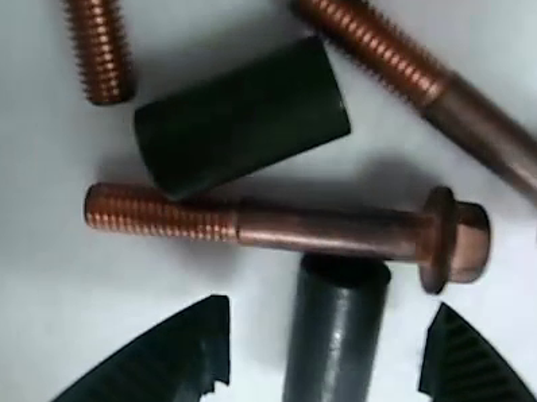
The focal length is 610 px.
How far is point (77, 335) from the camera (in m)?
0.13
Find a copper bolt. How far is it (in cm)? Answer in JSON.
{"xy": [281, 230], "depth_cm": 11.3}
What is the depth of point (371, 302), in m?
0.11
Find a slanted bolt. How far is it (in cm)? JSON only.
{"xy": [456, 109], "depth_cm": 10.4}
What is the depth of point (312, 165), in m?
0.12
